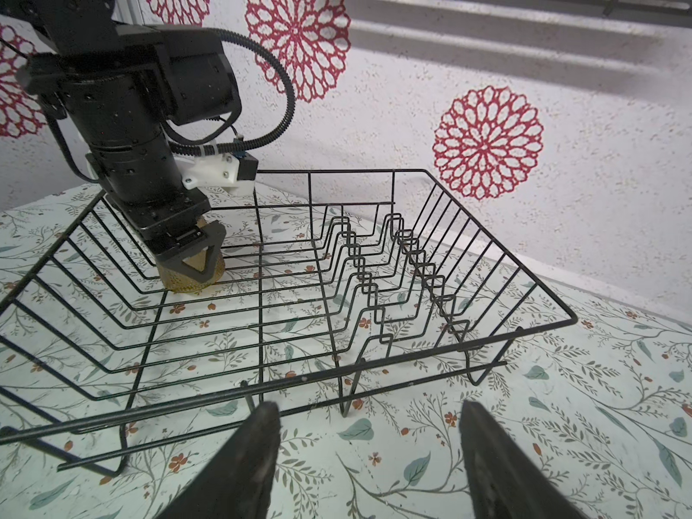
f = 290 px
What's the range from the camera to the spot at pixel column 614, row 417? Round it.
12 inches

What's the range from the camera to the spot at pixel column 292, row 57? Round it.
21 inches

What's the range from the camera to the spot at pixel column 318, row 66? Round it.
20 inches

